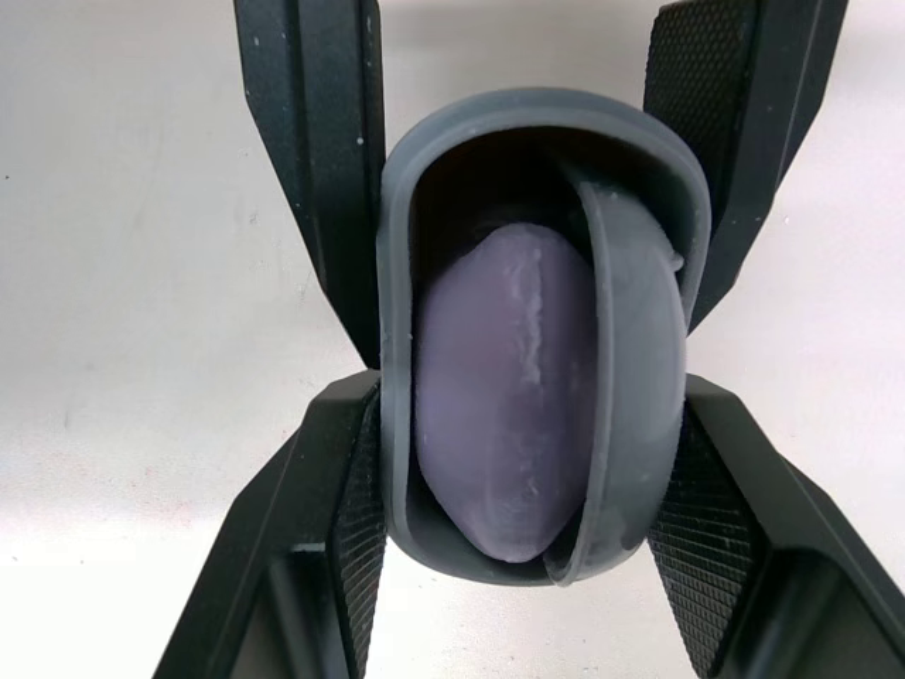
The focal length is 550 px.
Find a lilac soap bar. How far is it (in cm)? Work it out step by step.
Position in the image: (506, 324)
Edges: (499, 559), (510, 225)
Apparent span = √((510 − 499)² + (559 − 225)²) = 334 px
Actual span ≈ 4.1 cm
Depth = focal length × actual span ÷ apparent span = 550 × 4.1 ÷ 334 = 6.8 cm
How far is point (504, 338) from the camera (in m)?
0.061
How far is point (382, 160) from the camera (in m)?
0.067
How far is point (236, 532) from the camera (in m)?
0.061
